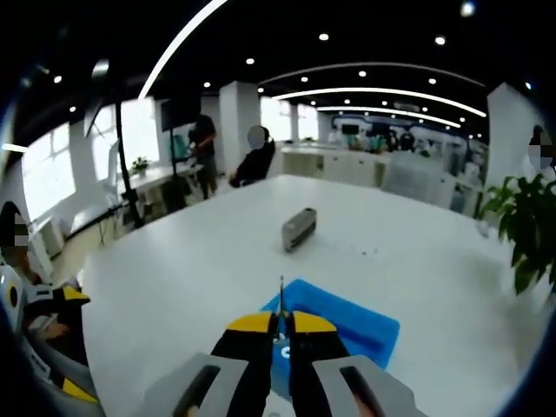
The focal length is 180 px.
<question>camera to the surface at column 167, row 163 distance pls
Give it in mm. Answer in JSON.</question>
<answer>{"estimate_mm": 3350}</answer>
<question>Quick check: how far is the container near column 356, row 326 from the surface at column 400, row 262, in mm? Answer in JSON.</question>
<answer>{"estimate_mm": 223}</answer>
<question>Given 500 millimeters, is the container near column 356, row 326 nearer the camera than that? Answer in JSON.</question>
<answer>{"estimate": true}</answer>
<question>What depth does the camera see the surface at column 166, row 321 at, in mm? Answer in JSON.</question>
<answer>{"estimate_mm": 235}</answer>
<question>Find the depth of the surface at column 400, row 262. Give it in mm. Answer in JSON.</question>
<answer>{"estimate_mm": 351}</answer>
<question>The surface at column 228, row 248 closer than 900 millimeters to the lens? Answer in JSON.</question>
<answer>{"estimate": true}</answer>
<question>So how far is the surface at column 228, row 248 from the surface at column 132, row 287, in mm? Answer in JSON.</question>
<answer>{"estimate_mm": 263}</answer>
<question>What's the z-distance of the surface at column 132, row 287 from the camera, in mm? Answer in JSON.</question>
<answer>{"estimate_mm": 291}</answer>
